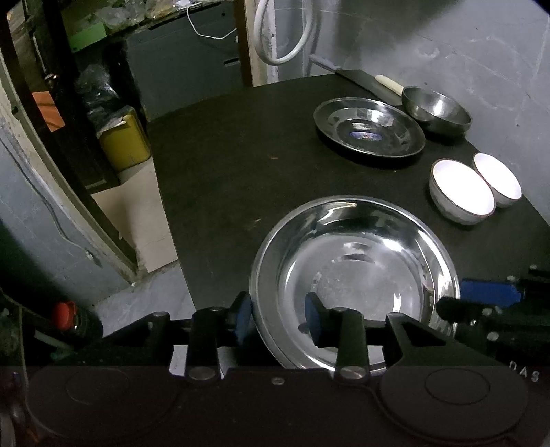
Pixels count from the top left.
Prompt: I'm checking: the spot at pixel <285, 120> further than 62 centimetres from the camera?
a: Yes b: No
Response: b

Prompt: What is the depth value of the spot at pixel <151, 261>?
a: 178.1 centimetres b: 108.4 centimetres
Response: b

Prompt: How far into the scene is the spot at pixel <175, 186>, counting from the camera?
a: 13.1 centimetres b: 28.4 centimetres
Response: b

